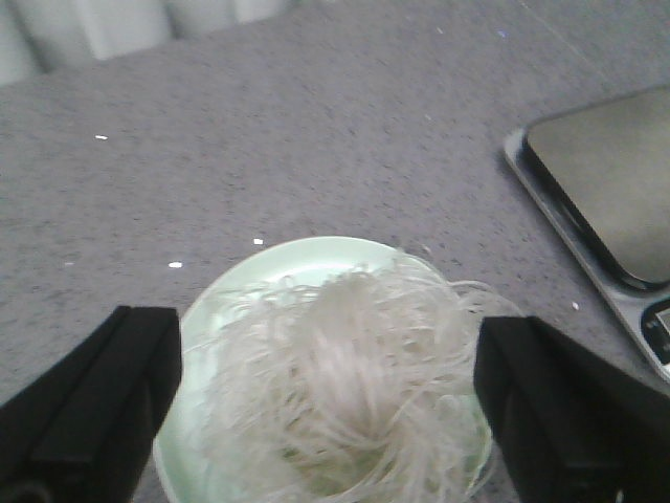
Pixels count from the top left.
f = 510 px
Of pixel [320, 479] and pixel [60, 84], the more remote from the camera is pixel [60, 84].
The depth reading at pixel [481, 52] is 47.0cm.
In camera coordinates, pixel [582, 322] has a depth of 31.5cm.
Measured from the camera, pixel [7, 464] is 6.7cm away.
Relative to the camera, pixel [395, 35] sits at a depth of 49.1cm.
